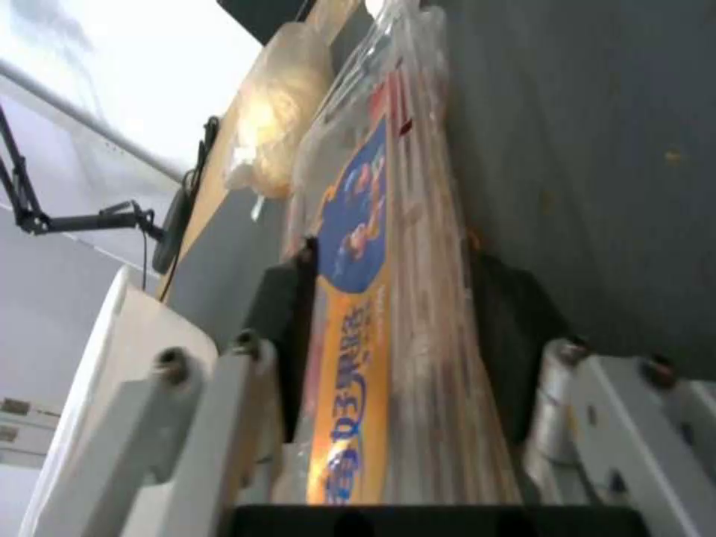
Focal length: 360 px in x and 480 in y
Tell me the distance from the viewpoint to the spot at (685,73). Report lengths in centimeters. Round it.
11 centimeters

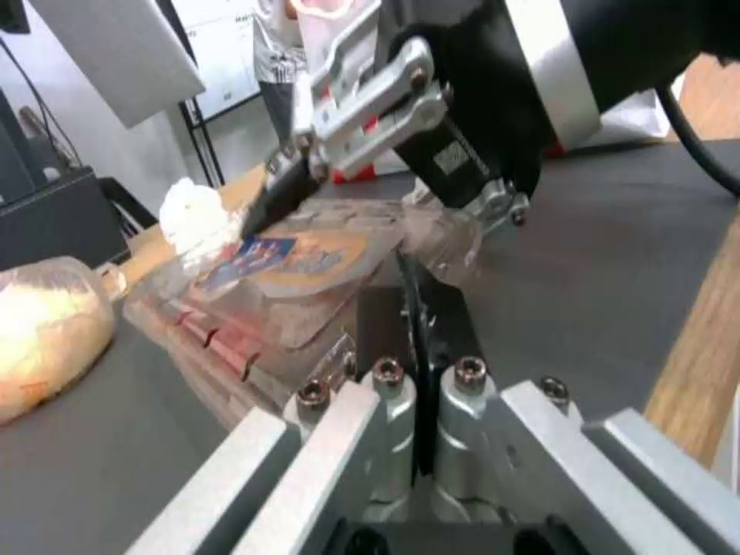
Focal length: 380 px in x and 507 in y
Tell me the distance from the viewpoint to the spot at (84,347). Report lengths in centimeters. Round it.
25 centimeters

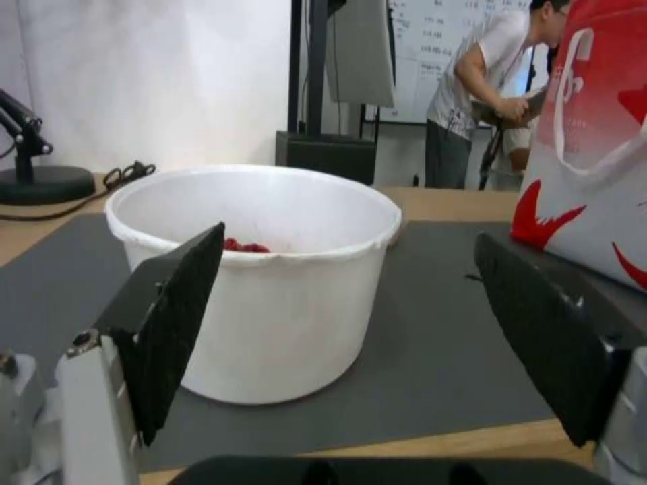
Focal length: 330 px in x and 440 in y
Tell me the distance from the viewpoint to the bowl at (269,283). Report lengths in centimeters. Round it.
18 centimeters

